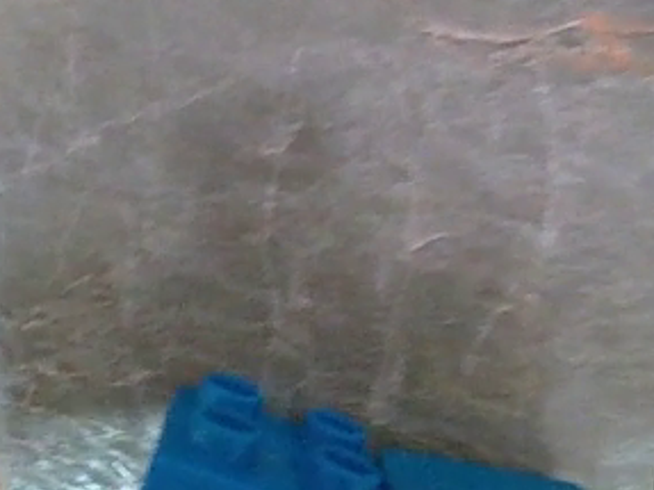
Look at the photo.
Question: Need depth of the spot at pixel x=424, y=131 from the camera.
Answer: Close to 0.139m.

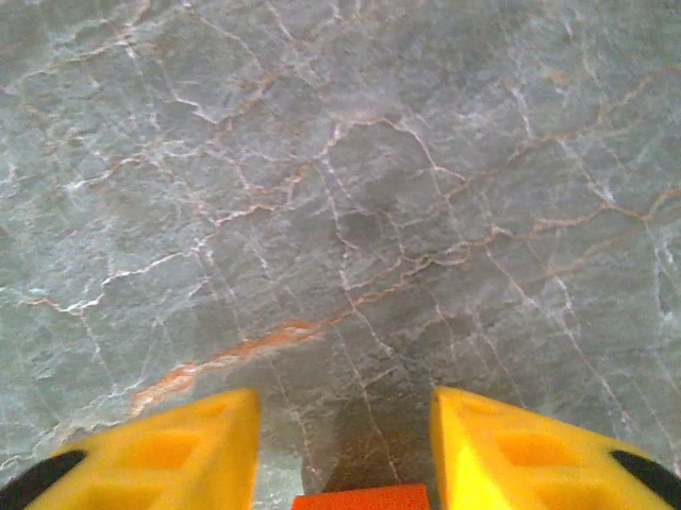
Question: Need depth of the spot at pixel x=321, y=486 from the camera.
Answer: Close to 0.104m.

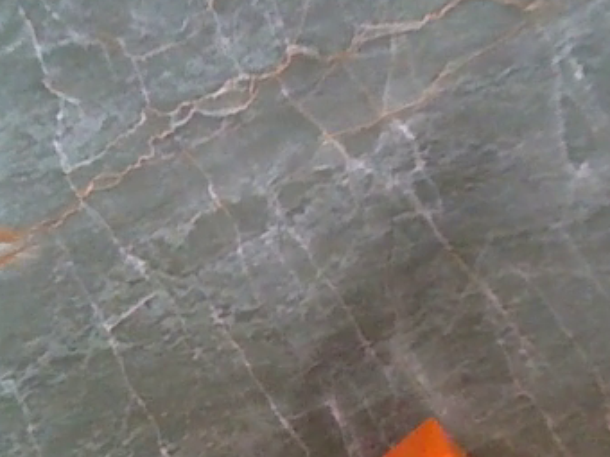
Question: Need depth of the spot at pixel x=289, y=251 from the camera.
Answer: Close to 0.102m.

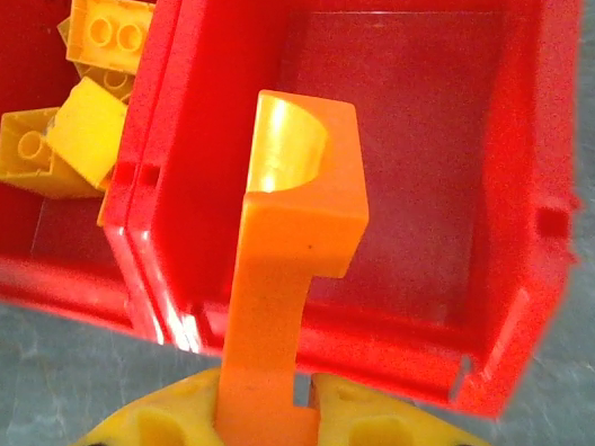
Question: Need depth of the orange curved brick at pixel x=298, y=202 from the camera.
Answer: Close to 0.068m.

